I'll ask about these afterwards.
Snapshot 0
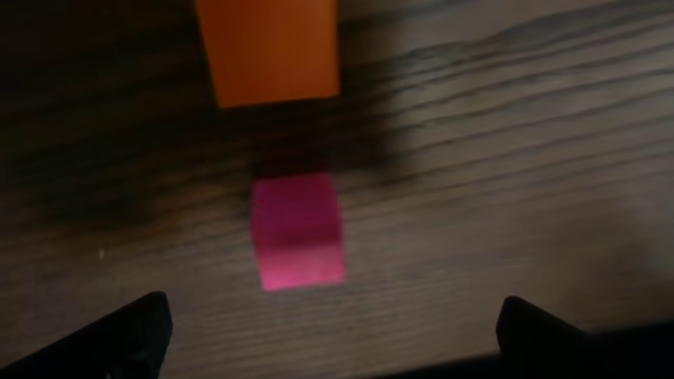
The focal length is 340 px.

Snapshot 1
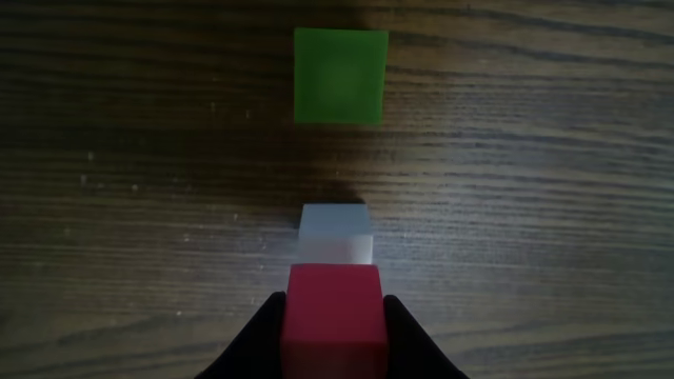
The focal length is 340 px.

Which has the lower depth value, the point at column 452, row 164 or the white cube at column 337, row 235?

The white cube at column 337, row 235

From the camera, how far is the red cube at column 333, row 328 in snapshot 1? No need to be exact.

8 cm

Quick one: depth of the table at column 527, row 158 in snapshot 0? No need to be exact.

12 cm

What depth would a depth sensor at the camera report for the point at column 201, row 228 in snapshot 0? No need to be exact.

12 cm

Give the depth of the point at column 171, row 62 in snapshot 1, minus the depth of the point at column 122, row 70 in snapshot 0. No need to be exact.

3 cm

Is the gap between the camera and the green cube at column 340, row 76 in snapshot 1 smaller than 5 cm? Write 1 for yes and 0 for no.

0

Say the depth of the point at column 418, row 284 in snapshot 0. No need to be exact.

15 cm

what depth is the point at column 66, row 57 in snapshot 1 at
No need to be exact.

12 cm

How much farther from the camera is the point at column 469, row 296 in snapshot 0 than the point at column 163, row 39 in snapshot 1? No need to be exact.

5 cm

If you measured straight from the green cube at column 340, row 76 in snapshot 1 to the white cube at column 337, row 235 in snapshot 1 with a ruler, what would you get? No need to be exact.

5 cm

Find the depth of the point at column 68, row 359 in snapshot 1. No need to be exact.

17 cm

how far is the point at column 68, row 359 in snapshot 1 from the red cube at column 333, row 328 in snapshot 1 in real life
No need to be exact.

17 cm

